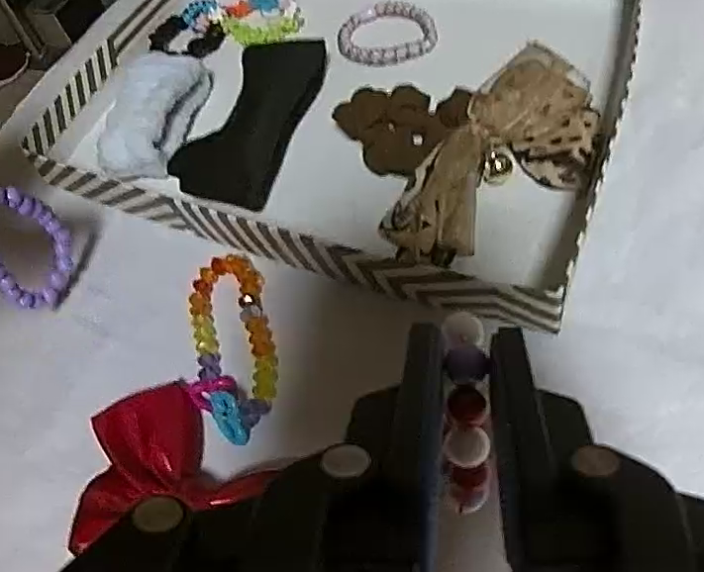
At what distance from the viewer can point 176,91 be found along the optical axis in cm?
32.4

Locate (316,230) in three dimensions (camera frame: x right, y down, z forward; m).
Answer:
(-0.017, -0.026, 0.285)

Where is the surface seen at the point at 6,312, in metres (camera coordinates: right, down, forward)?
(-0.208, 0.023, 0.321)

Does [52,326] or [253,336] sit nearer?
[253,336]

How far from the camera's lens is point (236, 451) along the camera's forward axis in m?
0.24

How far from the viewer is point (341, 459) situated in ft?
0.28

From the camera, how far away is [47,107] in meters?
0.35

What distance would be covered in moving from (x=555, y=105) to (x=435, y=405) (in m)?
0.19

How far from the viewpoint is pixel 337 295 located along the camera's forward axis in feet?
0.87

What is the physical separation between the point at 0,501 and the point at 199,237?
180 millimetres

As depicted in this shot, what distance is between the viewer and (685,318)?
0.22 metres

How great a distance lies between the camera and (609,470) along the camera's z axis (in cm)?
7.6

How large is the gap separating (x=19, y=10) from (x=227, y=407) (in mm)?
2402

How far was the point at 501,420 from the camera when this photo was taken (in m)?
0.10

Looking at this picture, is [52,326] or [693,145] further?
[52,326]

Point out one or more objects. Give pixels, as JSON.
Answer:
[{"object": "mixed-bead bracelet", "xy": [466, 408]}]

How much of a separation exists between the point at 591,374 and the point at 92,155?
0.32 metres

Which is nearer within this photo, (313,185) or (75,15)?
(313,185)
